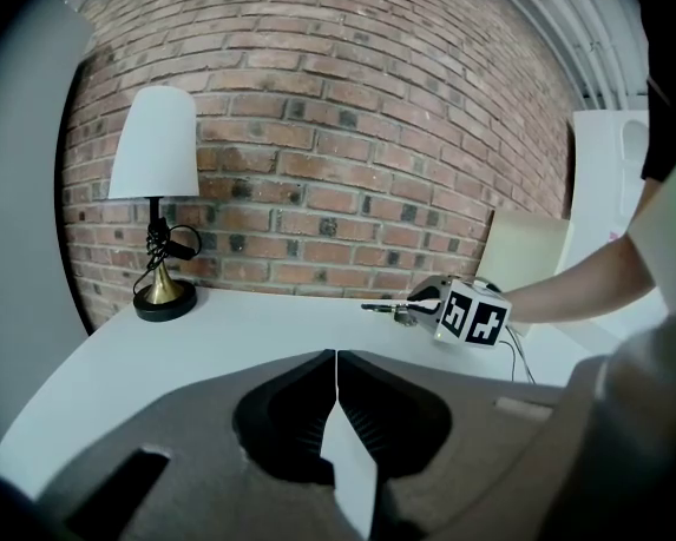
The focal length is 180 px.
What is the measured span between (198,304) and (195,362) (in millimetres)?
152

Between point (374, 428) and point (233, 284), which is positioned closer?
point (374, 428)

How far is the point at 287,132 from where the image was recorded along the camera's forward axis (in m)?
0.291

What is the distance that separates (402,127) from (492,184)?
36.0 cm

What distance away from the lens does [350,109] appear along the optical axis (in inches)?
11.56

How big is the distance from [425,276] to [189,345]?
1.848 feet

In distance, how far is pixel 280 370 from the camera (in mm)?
78

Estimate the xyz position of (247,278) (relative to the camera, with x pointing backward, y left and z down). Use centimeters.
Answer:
(-38.7, 21.1, 2.0)

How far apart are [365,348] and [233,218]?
1.197ft

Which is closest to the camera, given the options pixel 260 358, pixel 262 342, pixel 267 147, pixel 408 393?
pixel 408 393

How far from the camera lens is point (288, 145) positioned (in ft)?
0.991

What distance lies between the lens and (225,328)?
27.6 centimetres

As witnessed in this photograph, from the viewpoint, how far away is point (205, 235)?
0.331 meters

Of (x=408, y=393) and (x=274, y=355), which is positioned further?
(x=274, y=355)

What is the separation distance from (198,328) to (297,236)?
0.263 m

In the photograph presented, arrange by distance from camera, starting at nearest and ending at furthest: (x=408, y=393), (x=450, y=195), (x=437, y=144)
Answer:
1. (x=408, y=393)
2. (x=437, y=144)
3. (x=450, y=195)

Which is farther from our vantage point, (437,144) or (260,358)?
(437,144)

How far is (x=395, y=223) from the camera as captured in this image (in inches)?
16.14

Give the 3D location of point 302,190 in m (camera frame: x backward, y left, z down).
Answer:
(-0.342, 0.073, -0.165)

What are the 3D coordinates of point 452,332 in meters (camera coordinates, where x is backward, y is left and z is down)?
(-0.210, -0.153, 0.085)

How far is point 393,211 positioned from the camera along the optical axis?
15.65 inches

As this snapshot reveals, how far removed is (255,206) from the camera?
13.16 inches

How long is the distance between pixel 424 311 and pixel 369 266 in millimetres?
171
